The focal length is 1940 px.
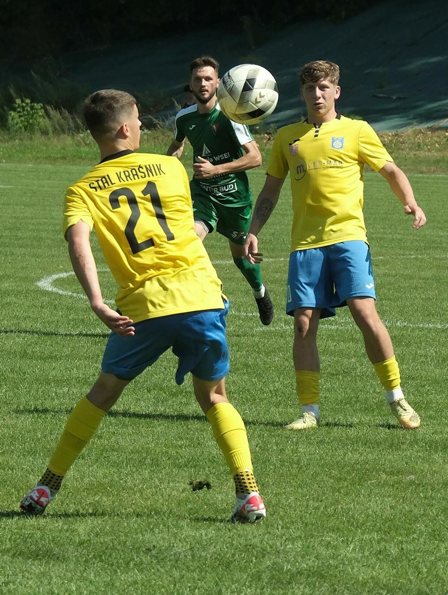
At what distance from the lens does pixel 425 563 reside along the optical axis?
718 cm

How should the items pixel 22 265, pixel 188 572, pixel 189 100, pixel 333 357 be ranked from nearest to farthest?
pixel 188 572
pixel 333 357
pixel 189 100
pixel 22 265

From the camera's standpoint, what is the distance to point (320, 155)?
464 inches

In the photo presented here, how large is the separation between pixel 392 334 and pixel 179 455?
22.5 ft

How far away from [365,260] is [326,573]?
488cm

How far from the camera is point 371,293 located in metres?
11.6

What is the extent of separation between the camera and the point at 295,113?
77.6m

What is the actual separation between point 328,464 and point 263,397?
2940 millimetres

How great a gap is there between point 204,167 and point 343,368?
1.81 meters

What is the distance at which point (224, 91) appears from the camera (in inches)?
629

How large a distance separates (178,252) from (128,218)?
0.28 m

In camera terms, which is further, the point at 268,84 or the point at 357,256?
the point at 268,84

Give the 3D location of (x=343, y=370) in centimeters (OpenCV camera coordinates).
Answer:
(88, 53, 1424)

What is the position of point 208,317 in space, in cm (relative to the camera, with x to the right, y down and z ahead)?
(-6, 8, 802)

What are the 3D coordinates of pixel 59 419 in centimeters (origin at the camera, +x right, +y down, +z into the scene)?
(-97, 72, 1147)

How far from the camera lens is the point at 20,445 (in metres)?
10.4

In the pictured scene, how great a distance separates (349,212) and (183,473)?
2784mm

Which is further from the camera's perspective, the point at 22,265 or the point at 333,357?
the point at 22,265

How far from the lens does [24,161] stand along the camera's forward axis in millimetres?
61349

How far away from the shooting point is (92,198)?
8.02 m

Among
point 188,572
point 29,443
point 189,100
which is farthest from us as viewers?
point 189,100

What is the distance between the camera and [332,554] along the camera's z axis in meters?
7.31

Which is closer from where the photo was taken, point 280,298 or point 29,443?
point 29,443
